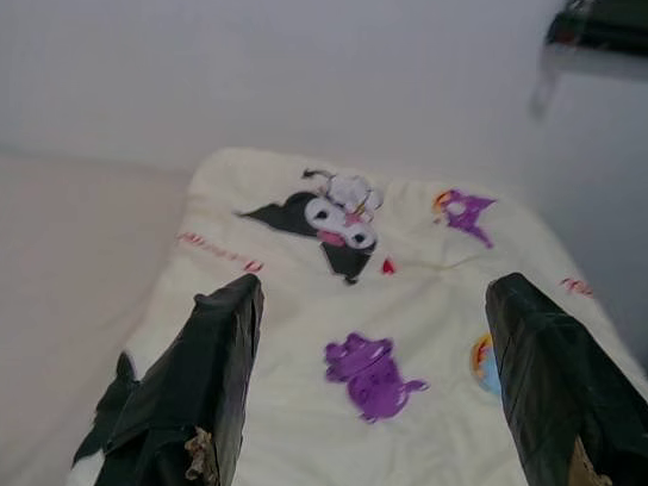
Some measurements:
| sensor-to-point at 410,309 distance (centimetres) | 60 |
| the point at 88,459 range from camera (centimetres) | 39 |
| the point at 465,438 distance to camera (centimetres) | 46 |
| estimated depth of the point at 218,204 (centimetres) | 71 |
